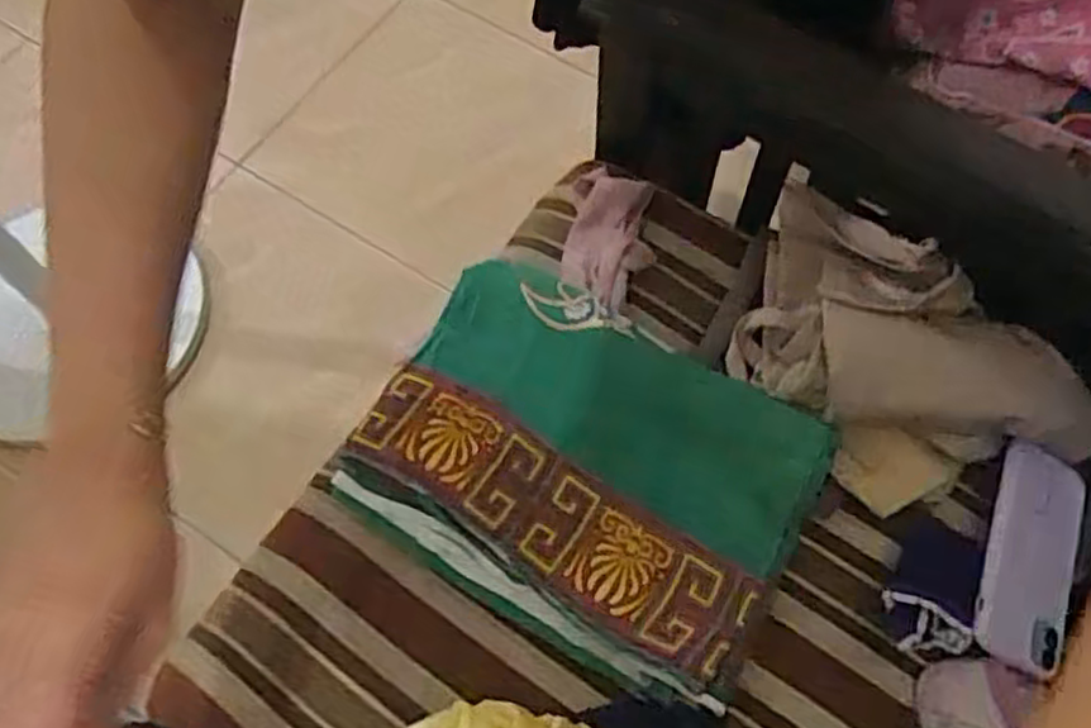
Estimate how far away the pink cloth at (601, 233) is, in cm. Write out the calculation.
Endpoints: (644, 180), (609, 315)
Actual span ~ 11.2 cm
Span in pixels = sqrt((644 - 609)**2 + (315 - 180)**2) = 139 px
Focal length ~ 900 px
Distance from the camera = focal length * actual span / span in pixels = 900 * 11.2 / 139 = 72.5 cm
